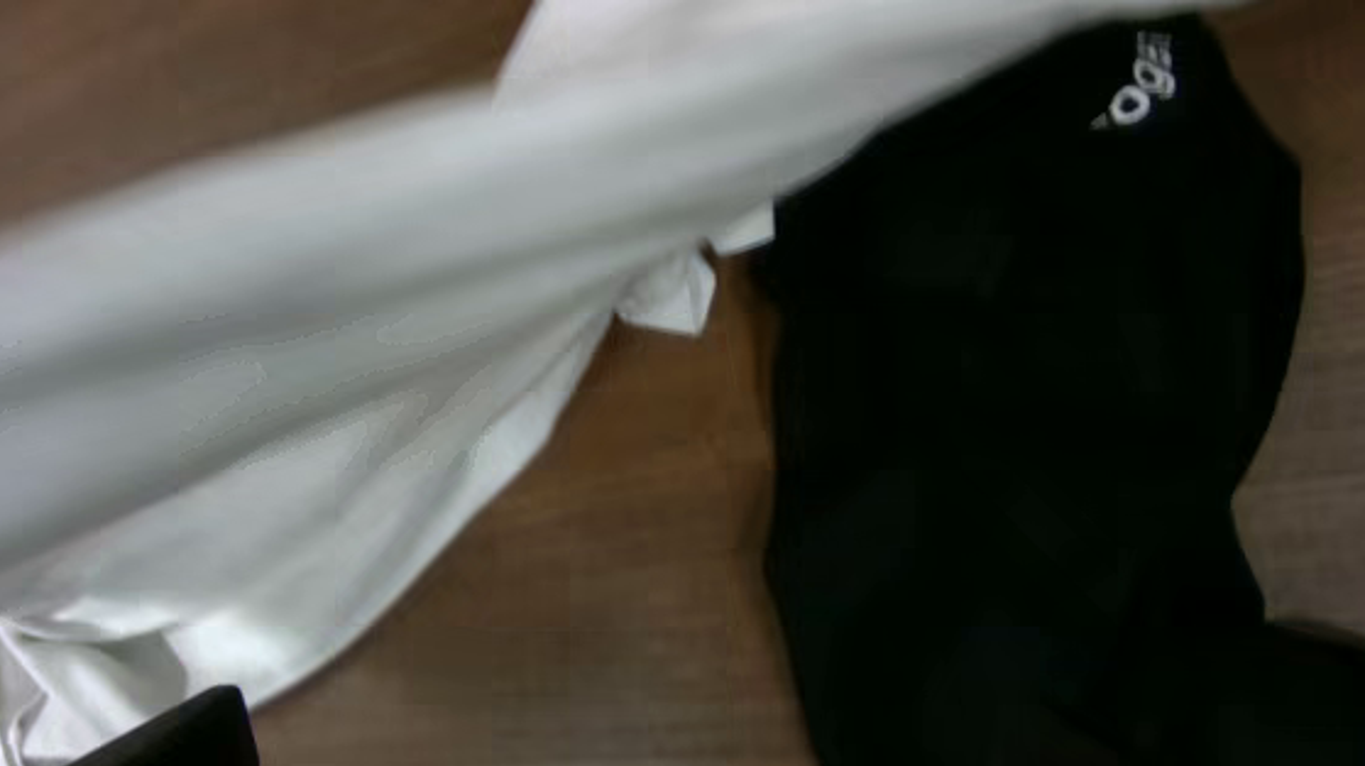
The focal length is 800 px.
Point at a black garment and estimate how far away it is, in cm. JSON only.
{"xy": [1031, 272], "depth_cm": 20.5}
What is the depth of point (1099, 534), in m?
0.200
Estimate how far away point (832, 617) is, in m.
0.224
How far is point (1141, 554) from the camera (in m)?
0.200
